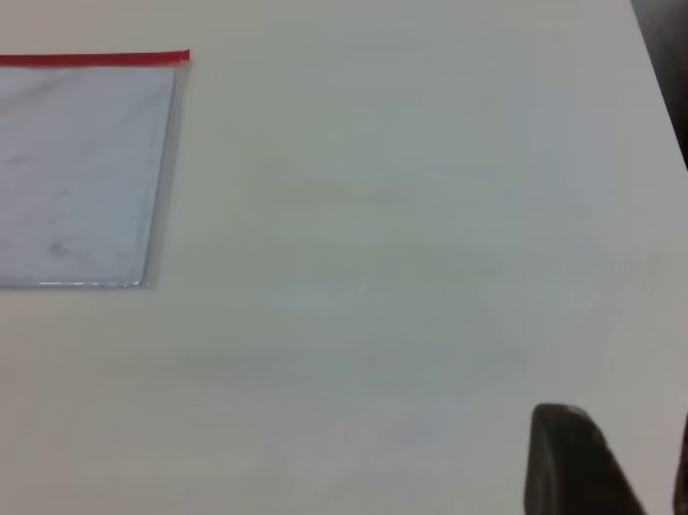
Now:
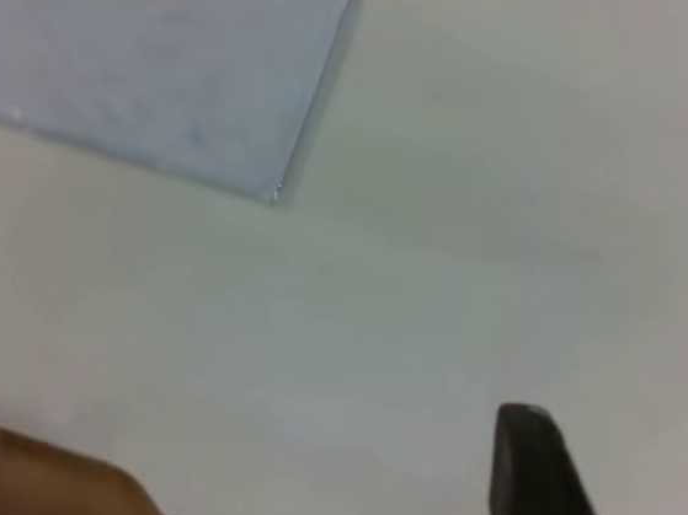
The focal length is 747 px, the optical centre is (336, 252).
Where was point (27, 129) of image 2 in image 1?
out of view
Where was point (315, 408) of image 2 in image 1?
[224, 446]
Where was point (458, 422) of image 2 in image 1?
[354, 417]
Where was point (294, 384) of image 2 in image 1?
[199, 431]
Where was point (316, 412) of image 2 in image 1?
[226, 449]
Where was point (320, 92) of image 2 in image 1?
[161, 185]
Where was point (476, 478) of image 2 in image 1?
[383, 459]
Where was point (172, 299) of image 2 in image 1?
[66, 392]
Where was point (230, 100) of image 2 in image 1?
[81, 211]
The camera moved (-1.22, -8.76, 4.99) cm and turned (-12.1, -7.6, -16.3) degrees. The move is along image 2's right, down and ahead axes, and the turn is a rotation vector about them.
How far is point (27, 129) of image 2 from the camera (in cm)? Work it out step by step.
Same point in image 1: out of view, so can't triangulate
Estimated depth ≈ 51.1 cm
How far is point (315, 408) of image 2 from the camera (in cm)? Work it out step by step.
Same point in image 1: (224, 446)
Lens distortion: small
Corrected for the turn = (224, 446) rotated by (12.1, 7.6, 16.3) degrees = (299, 261)
Disparity in y = 261 − 408 = -147 px
Pixels from centre = 261 − 252 = 9 px
Depth = (focal length × move down − pixels from centre × move ahead) / disparity = (747 × (-8.76) − 9 × 4.99) / (-147) = (-6543.72 − 44.91) / (-147) = -6588.63 / (-147) = 44.8 cm
